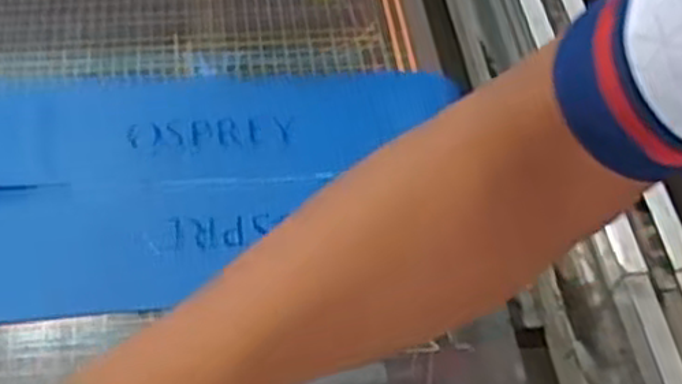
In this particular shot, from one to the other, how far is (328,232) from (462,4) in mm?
408

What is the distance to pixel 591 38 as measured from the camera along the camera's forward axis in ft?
1.097

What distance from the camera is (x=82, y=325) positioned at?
543mm

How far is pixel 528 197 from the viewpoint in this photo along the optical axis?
352 millimetres

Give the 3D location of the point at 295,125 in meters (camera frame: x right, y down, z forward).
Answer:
(-0.033, -0.049, 0.644)

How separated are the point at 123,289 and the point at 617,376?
30.3 centimetres

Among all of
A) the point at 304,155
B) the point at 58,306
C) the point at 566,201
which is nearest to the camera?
the point at 566,201

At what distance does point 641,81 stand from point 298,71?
0.394 meters

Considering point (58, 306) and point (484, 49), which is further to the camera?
point (484, 49)

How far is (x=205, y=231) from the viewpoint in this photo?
59.1 centimetres

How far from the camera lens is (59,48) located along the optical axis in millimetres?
669

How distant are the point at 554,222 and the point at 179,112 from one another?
354 mm

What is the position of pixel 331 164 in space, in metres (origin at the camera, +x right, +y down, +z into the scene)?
(-0.008, -0.020, 0.631)

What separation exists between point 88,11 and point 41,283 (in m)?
0.250

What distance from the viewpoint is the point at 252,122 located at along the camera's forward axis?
642 mm

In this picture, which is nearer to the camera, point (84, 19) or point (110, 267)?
point (110, 267)

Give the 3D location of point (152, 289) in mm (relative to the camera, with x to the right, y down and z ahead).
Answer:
(-122, 62, 570)

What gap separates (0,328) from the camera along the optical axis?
21.01 inches

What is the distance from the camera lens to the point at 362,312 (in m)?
0.346

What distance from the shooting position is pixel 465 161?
1.129 ft

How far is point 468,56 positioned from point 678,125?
0.410 meters

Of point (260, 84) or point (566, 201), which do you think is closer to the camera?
point (566, 201)

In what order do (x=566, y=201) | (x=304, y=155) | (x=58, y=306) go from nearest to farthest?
(x=566, y=201) < (x=58, y=306) < (x=304, y=155)
